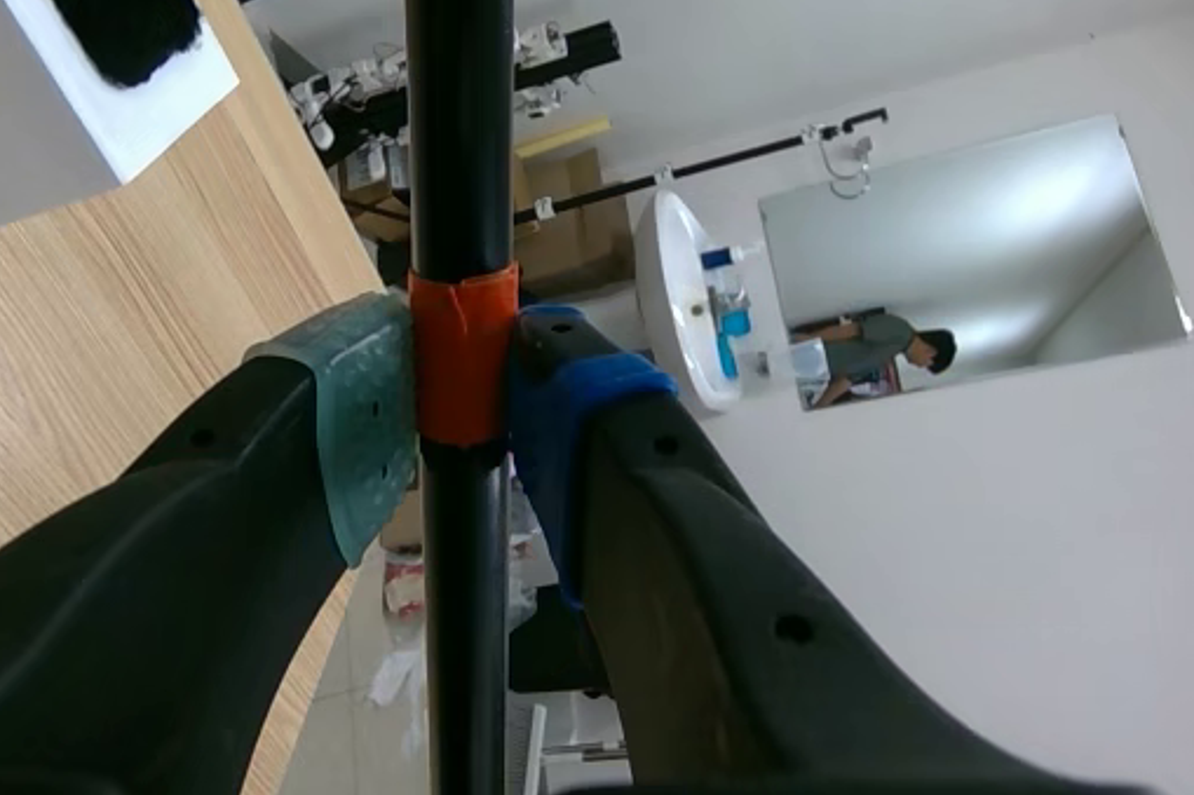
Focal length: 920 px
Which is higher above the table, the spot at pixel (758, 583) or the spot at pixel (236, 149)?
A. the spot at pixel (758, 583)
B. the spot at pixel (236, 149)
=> A. the spot at pixel (758, 583)
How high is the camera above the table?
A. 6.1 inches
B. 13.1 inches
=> B. 13.1 inches
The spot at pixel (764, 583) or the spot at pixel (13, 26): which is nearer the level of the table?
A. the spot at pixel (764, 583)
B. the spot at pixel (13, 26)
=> B. the spot at pixel (13, 26)
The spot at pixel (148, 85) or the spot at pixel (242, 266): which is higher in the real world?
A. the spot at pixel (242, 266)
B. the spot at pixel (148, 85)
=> B. the spot at pixel (148, 85)
